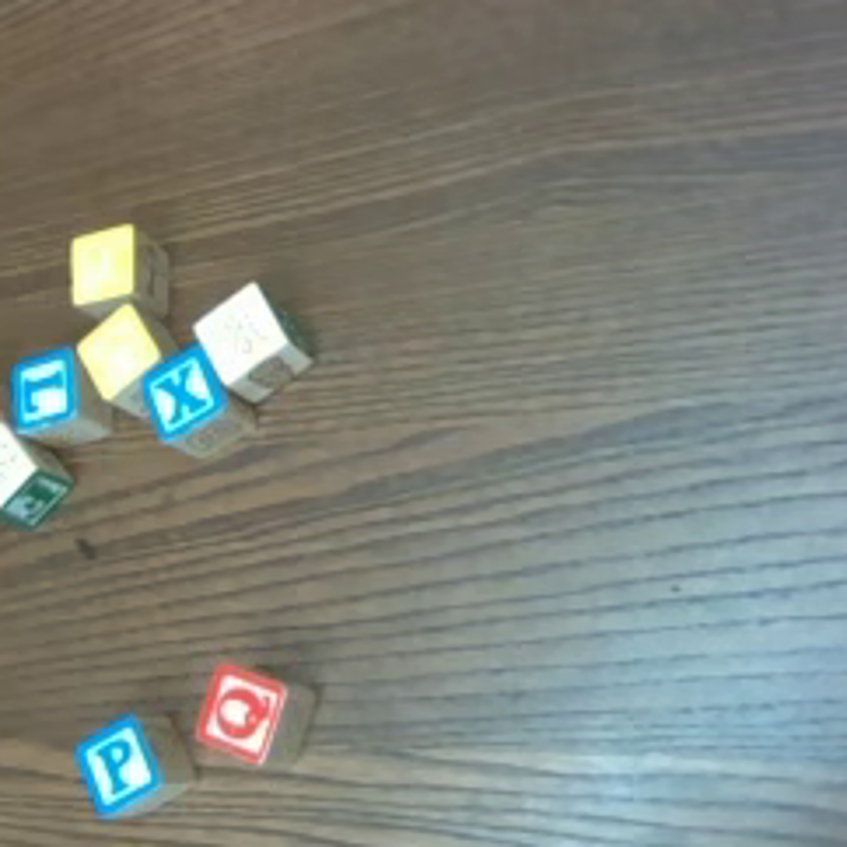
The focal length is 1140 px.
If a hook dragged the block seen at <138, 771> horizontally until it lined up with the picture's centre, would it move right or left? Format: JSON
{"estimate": "right"}
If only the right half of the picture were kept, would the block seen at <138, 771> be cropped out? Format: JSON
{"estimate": "yes"}
